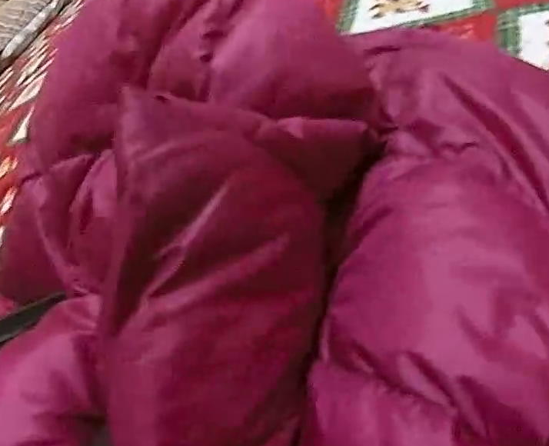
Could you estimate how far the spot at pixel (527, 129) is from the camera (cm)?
9.1 centimetres
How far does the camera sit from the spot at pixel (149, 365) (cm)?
7.6 centimetres
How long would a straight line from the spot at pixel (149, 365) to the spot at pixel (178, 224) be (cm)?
2.5 centimetres
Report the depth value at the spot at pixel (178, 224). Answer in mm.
82 millimetres
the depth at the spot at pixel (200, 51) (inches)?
4.3 inches
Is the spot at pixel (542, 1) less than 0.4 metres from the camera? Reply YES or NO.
YES
